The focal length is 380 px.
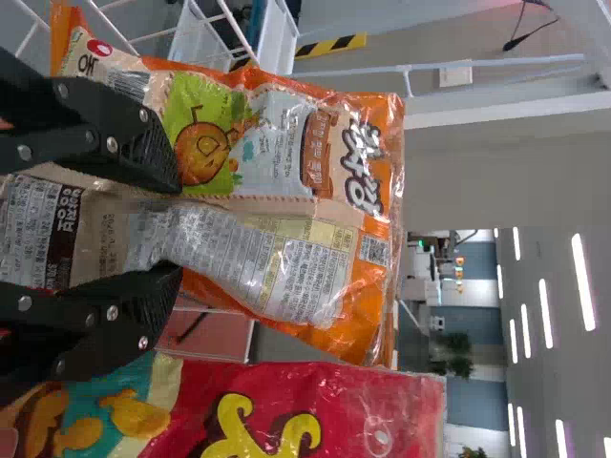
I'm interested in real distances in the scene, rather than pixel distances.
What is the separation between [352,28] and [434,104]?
5.862 ft

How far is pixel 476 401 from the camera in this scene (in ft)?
28.27

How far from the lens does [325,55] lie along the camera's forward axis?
1816 millimetres

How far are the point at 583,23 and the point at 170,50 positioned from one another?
5.476 ft

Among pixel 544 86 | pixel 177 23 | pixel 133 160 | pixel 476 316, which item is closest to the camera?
pixel 133 160

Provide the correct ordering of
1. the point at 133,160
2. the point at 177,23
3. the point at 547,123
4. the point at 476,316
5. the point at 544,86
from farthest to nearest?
the point at 476,316 > the point at 177,23 > the point at 547,123 > the point at 544,86 > the point at 133,160

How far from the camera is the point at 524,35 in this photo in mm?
1411

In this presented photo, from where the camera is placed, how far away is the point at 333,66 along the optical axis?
1.78 meters

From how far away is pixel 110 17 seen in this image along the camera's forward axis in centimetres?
137.3

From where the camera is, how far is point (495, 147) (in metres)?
1.35

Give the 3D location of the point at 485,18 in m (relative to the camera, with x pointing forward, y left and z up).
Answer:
(1.540, -0.726, 0.864)

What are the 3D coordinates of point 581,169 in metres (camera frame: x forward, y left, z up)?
(1.314, -0.960, 0.203)

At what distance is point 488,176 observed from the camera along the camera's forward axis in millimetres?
1440

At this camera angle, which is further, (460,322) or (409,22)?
(460,322)

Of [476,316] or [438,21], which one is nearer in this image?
[438,21]

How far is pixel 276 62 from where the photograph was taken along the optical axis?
155.9 cm

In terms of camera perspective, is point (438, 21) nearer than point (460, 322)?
Yes

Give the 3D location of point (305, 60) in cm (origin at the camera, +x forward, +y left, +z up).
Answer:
(184.4, 1.8, 82.0)

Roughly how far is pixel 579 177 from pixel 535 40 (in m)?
0.55

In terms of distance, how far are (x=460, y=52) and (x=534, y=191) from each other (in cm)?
64.0

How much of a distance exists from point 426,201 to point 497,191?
0.950 feet

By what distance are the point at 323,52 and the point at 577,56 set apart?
3.513ft

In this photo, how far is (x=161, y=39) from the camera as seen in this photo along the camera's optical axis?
1.60 metres
